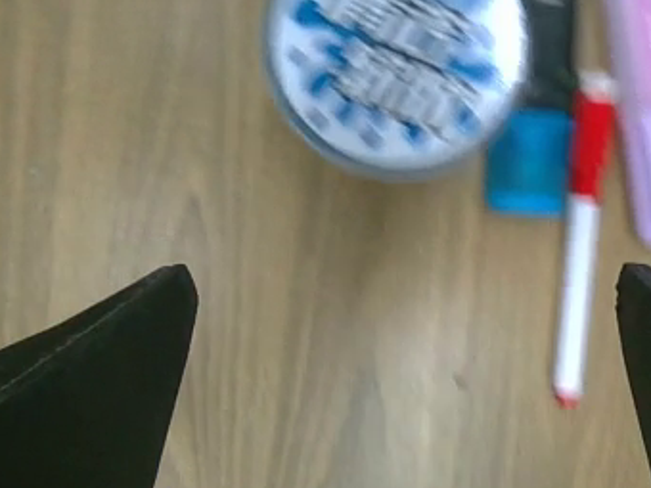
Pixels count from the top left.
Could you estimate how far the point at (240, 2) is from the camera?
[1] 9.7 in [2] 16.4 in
[1]
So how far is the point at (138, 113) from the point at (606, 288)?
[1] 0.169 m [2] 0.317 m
[1]
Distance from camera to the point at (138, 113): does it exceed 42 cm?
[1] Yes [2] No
[2]
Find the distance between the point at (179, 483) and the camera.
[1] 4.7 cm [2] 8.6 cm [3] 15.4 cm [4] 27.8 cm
[4]
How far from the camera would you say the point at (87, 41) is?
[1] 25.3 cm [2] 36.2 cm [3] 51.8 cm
[1]
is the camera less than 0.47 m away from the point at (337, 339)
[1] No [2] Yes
[2]
